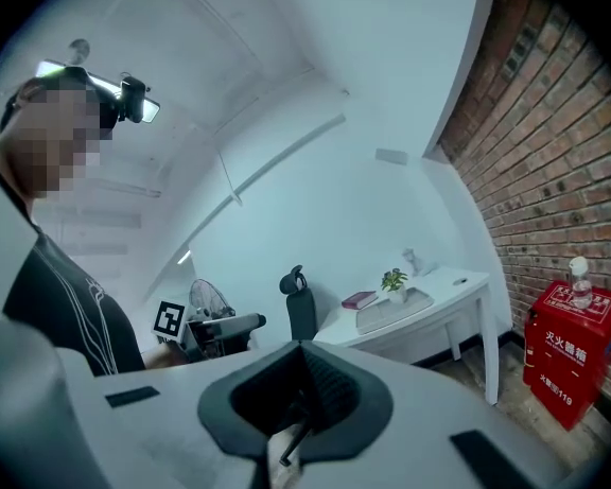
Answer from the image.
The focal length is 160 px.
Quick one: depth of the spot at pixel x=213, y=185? approximately 5.1 feet
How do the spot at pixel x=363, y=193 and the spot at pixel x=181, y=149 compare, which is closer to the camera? the spot at pixel x=363, y=193
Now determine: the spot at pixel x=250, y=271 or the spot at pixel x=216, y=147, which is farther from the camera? the spot at pixel x=216, y=147
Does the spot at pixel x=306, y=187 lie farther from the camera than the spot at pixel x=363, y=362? yes
